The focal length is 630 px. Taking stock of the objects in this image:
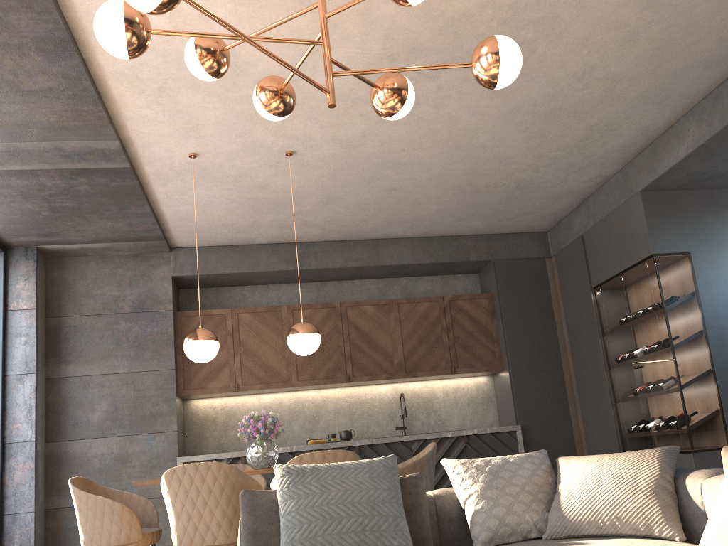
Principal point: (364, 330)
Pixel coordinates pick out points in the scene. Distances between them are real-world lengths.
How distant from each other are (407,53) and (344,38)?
16.2 inches

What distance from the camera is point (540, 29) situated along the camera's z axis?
3575 mm

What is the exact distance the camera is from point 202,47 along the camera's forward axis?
8.44 ft

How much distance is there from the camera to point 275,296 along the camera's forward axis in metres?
6.93

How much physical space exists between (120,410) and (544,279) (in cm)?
459

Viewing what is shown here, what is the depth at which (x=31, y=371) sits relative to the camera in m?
5.63

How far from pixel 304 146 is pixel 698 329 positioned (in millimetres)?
3472

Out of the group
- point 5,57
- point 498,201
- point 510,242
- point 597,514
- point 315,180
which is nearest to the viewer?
point 597,514

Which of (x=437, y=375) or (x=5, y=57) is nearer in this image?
(x=5, y=57)

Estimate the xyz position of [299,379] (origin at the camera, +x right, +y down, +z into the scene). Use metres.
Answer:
(-0.66, 0.50, 6.43)

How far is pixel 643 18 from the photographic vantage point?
3569 millimetres

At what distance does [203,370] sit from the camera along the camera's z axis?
631 centimetres

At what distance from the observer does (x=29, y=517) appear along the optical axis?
5.38 metres

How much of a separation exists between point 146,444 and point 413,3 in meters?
4.88

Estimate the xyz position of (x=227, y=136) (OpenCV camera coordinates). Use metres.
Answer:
(-0.96, -1.35, 4.39)

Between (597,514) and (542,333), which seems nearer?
(597,514)

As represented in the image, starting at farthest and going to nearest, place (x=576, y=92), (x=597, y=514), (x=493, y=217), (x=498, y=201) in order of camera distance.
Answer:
(x=493, y=217) > (x=498, y=201) > (x=576, y=92) > (x=597, y=514)

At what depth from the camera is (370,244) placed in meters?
6.70

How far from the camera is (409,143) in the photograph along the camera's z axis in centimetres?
474

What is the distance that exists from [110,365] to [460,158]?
3786 millimetres

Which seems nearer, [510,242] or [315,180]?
[315,180]

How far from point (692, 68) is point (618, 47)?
68 centimetres

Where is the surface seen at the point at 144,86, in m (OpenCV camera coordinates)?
(-1.30, -1.45, 3.73)
